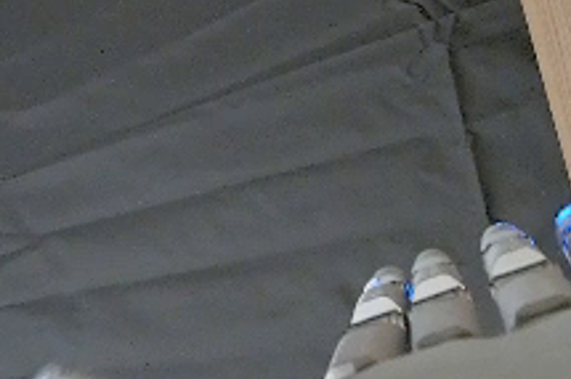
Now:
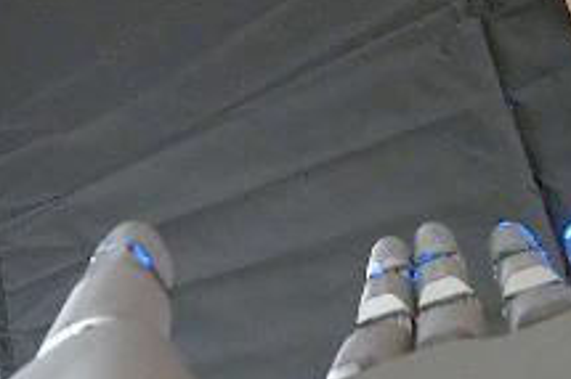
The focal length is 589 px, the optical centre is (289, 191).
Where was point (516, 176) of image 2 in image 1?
[469, 207]
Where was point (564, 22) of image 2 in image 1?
[528, 60]
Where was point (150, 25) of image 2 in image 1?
[110, 10]
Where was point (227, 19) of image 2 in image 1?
[190, 15]
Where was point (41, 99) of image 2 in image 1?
out of view
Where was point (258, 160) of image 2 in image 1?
[213, 164]
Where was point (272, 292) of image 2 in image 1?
[216, 302]
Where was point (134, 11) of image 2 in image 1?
out of view
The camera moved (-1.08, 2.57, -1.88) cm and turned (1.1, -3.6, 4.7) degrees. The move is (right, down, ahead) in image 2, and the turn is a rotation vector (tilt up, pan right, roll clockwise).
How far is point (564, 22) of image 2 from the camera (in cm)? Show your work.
Same point in image 1: (528, 60)
Lens distortion: small, but non-square pixels can throw off triangulation
Estimated depth ≈ 58.4 cm
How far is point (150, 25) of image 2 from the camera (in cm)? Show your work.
Same point in image 1: (110, 10)
Lens distortion: small, but non-square pixels can throw off triangulation
Estimated depth ≈ 81.2 cm
